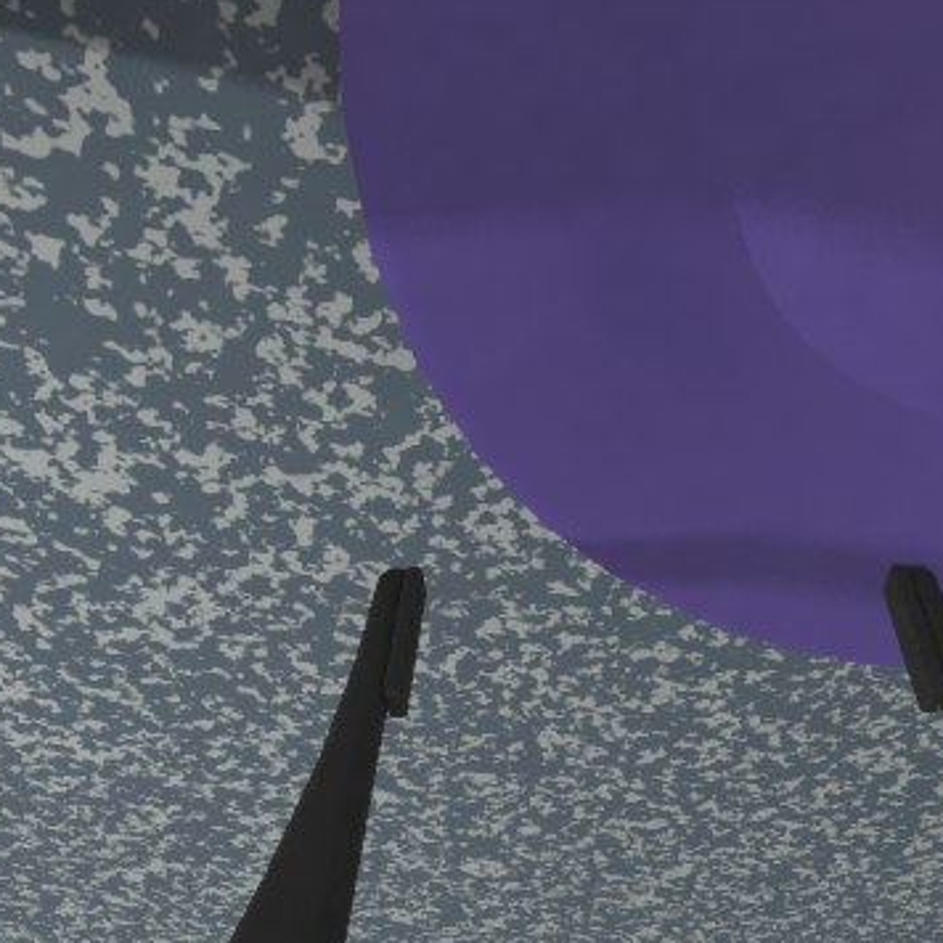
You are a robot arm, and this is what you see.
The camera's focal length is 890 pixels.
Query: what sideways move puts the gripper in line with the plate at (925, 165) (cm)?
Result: right by 3 centimetres
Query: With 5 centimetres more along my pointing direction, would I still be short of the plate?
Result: no
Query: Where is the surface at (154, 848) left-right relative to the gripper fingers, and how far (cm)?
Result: left by 13 centimetres
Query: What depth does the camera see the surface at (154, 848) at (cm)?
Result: 25 centimetres
